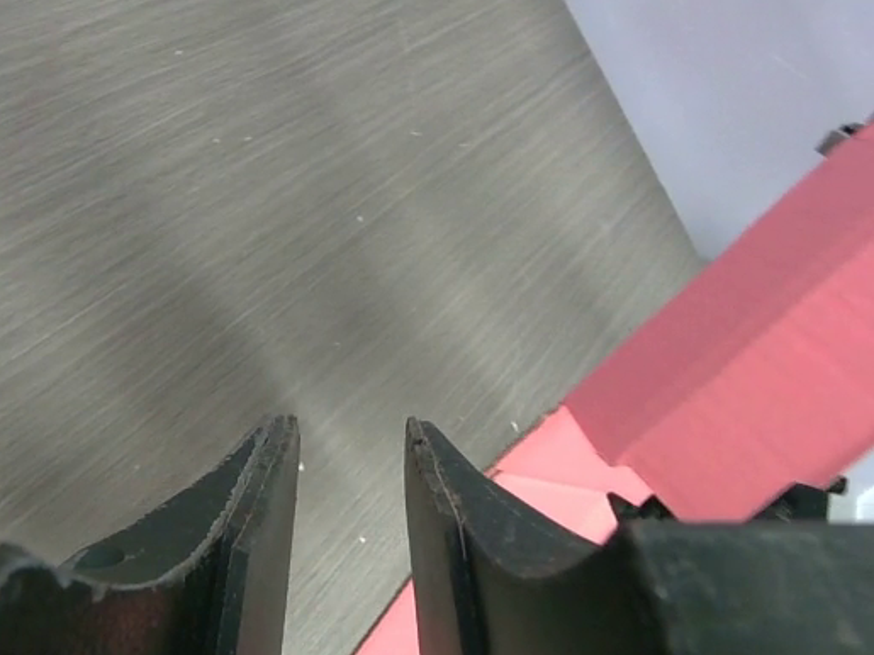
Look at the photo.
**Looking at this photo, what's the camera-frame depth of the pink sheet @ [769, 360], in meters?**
0.116 m

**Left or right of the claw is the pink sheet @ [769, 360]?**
right

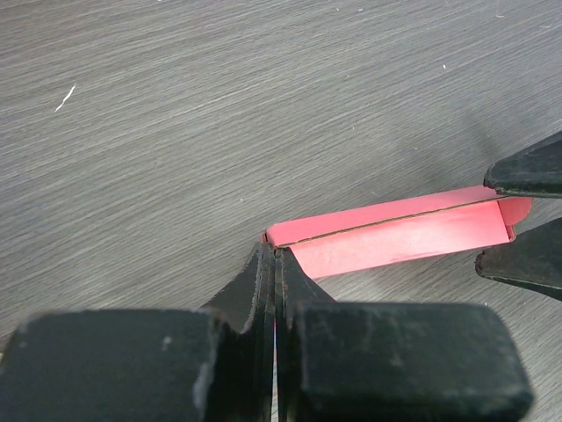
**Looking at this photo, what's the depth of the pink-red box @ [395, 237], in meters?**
0.156 m

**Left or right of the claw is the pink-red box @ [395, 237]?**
right

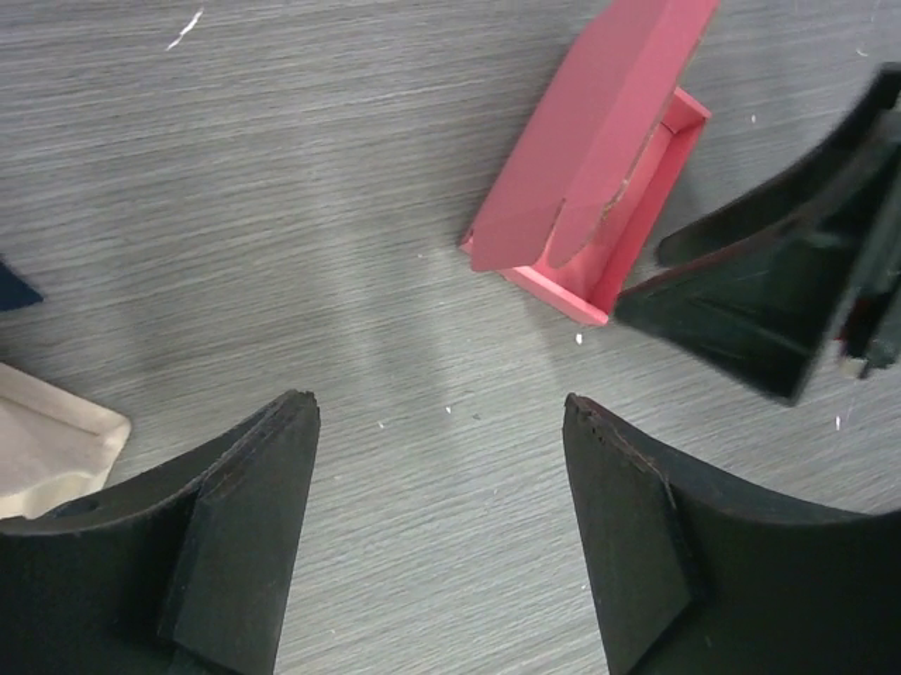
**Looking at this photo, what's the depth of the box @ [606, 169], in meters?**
0.178 m

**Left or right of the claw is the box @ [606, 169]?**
right

